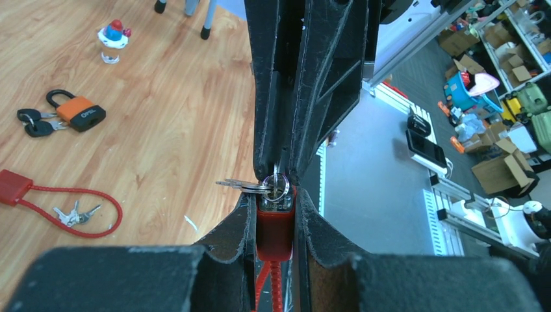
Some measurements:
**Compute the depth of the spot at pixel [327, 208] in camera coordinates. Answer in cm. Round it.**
That's 57 cm.

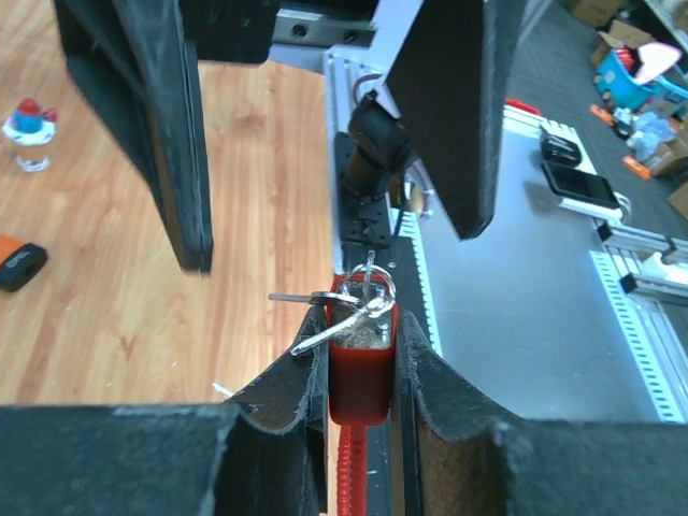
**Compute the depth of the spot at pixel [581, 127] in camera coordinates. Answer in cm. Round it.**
That's 295 cm.

